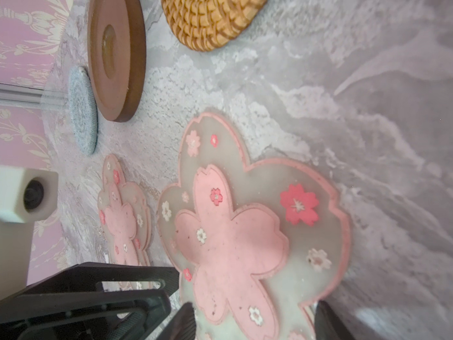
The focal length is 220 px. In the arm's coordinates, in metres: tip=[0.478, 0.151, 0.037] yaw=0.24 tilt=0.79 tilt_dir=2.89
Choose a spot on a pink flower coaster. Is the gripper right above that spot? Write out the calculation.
Pink flower coaster: pixel (254, 231)
Going straight down, the gripper lands at: (279, 292)
Error right in the image ≈ -0.015 m
Error up in the image ≈ 0.027 m
Image right, in the arm's axes = (cos(yaw), sin(yaw)) = (cos(0.24), sin(0.24)) = (0.971, 0.238)
Image up, in the arm's axes = (-sin(yaw), cos(yaw)) = (-0.238, 0.971)
Move = error right × image right + error up × image up = -0.015 × (0.971, 0.238) + 0.027 × (-0.238, 0.971) = (-0.021, 0.023) m
Target = tip + move = (0.478, 0.151) + (-0.021, 0.023) = (0.457, 0.174) m
Distance to move = √((-0.021)² + 0.023²) = 0.031 m
Lined up (within 0.02 m)? 0.031 ≥ 0.02, so no
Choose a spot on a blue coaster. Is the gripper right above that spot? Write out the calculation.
Blue coaster: pixel (83, 111)
Going straight down, the gripper lands at: (279, 292)
Error right in the image ≈ -0.290 m
Error up in the image ≈ 0.120 m
Image right, in the arm's axes = (cos(yaw), sin(yaw)) = (cos(0.24), sin(0.24)) = (0.971, 0.238)
Image up, in the arm's axes = (-sin(yaw), cos(yaw)) = (-0.238, 0.971)
Move = error right × image right + error up × image up = -0.290 × (0.971, 0.238) + 0.120 × (-0.238, 0.971) = (-0.310, 0.048) m
Target = tip + move = (0.478, 0.151) + (-0.310, 0.048) = (0.168, 0.199) m
Distance to move = √((-0.310)² + 0.048²) = 0.314 m
Lined up (within 0.02 m)? 0.314 ≥ 0.02, so no
